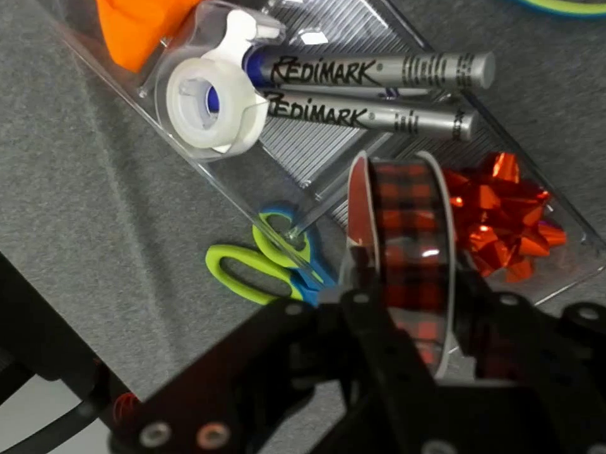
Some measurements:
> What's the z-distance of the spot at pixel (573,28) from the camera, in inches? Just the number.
8.9
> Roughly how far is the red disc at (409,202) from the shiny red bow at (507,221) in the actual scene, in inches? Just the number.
2.7
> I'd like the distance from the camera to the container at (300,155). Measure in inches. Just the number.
11.7
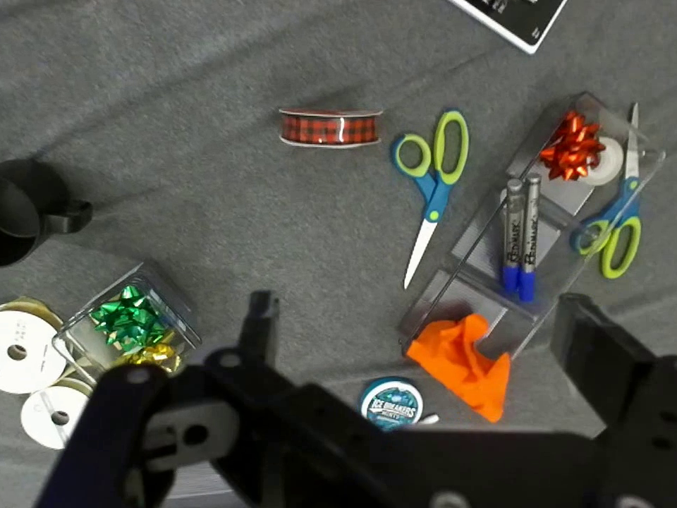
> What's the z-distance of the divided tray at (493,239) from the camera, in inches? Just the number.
24.4
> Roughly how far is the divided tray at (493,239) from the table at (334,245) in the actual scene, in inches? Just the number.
7.5
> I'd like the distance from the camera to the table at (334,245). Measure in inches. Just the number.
23.1
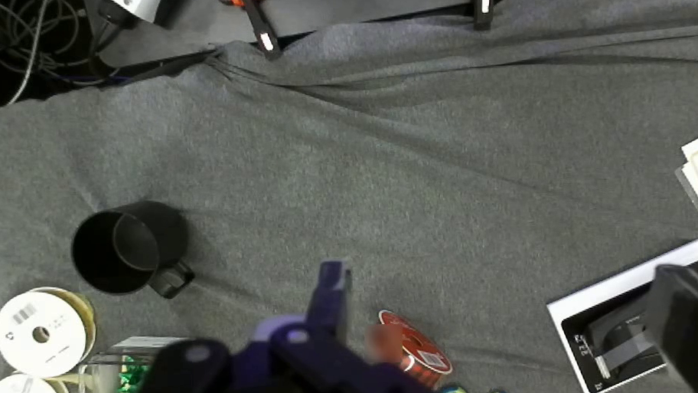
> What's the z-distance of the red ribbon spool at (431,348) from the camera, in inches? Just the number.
24.2
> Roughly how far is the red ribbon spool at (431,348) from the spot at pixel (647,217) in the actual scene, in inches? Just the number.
11.4
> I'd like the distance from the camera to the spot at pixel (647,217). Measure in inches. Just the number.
24.2
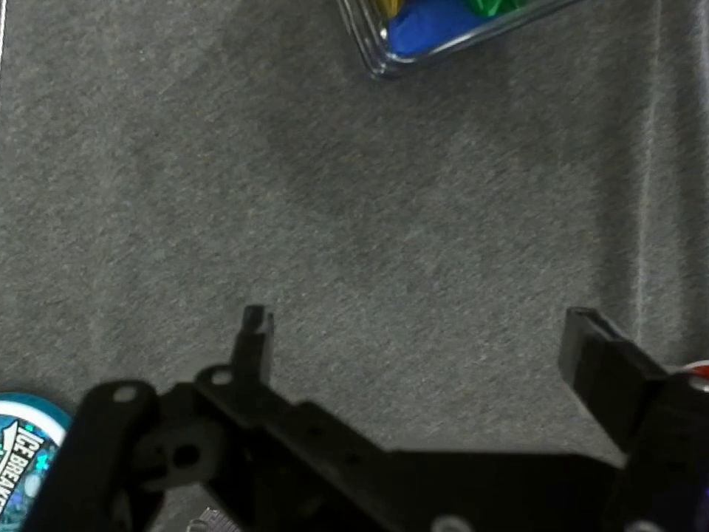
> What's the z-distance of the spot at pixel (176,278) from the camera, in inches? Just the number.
10.9
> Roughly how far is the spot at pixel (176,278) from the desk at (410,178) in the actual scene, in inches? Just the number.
5.2
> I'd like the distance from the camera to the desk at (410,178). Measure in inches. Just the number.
11.1
